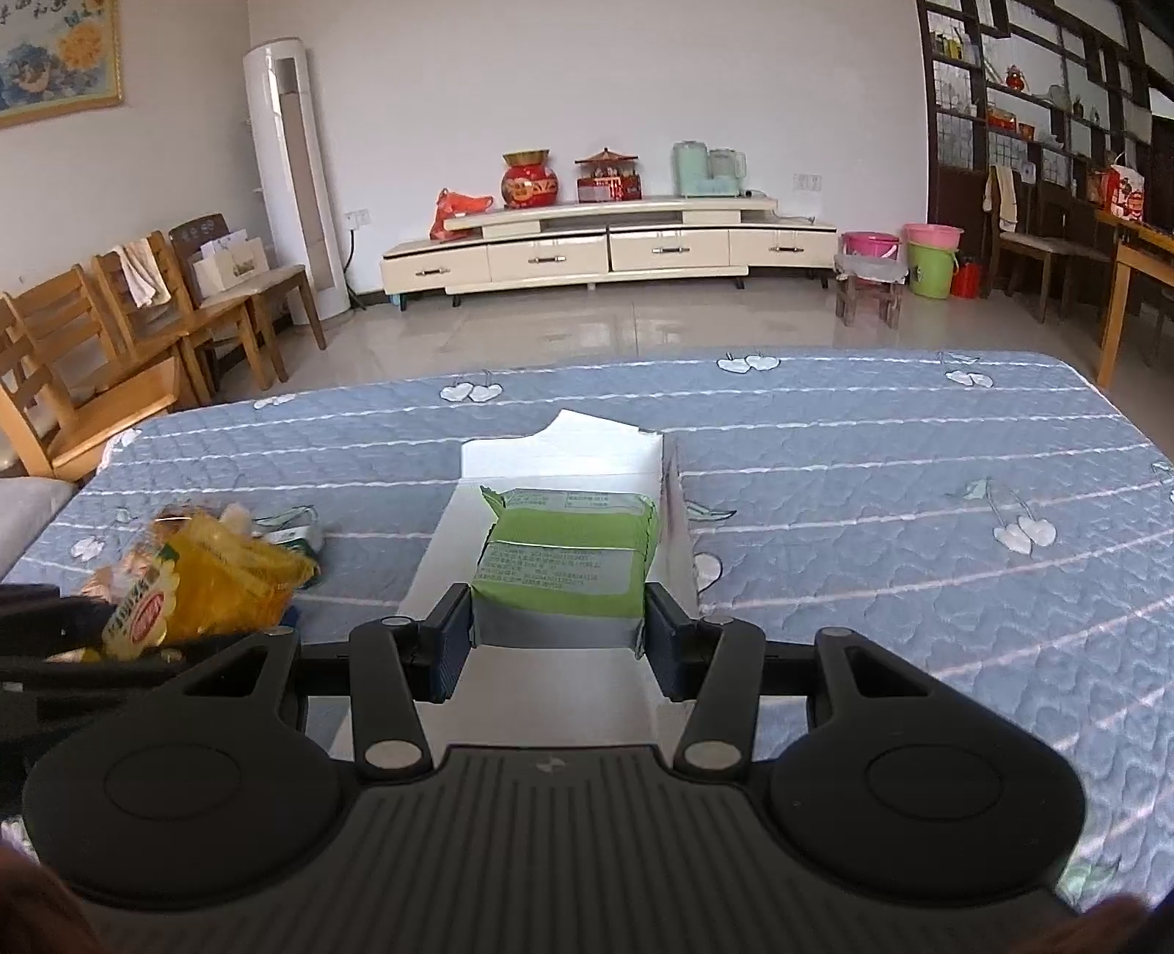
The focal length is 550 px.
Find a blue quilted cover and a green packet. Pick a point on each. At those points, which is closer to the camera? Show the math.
Blue quilted cover: pixel (972, 511), depth ≈ 30.4 cm
Green packet: pixel (564, 555), depth ≈ 13.6 cm
Depths: 13.6 < 30.4
Closer: green packet
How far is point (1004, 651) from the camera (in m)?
0.211
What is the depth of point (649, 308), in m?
2.177
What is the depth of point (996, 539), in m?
0.278
